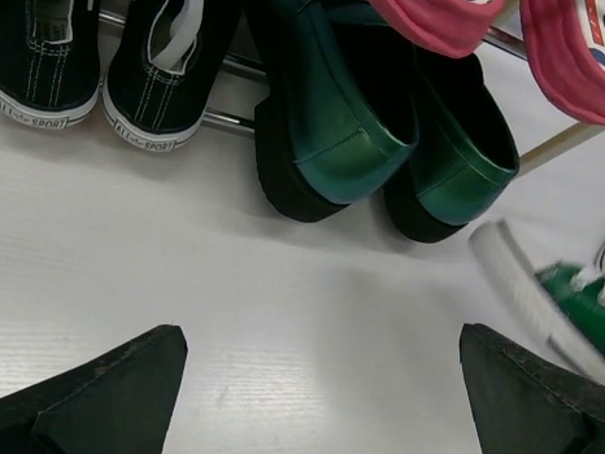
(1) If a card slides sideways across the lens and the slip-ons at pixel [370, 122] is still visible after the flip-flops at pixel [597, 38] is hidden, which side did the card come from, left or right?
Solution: right
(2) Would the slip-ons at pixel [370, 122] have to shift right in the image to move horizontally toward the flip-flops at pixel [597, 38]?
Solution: yes
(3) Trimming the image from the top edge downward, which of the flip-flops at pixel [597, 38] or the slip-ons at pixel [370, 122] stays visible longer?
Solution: the slip-ons
